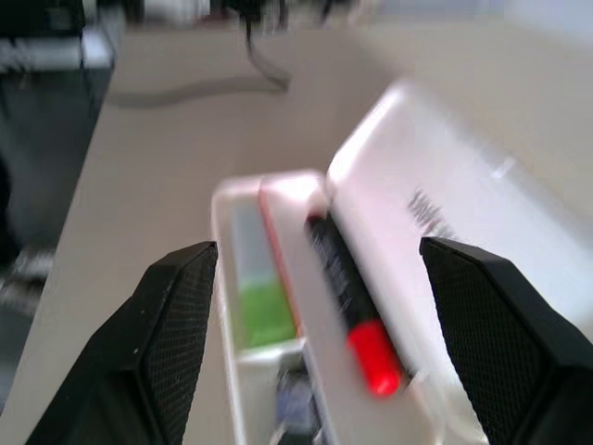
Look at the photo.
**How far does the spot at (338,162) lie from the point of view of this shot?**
298 millimeters

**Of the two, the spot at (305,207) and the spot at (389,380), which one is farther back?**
The spot at (305,207)

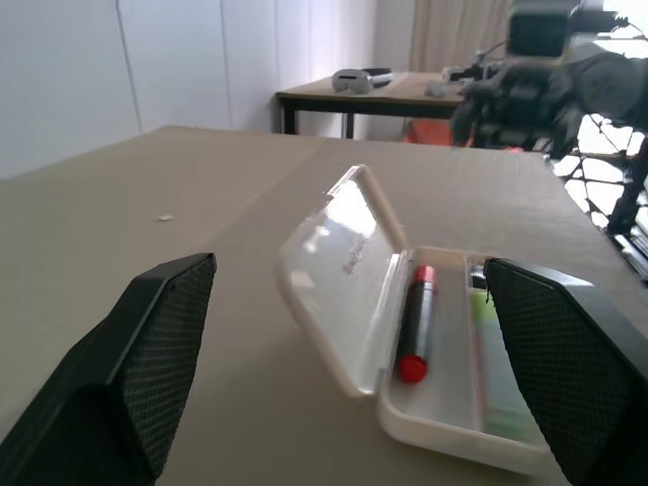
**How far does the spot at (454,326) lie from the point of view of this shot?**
280 millimeters

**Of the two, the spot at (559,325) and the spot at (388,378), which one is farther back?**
The spot at (388,378)

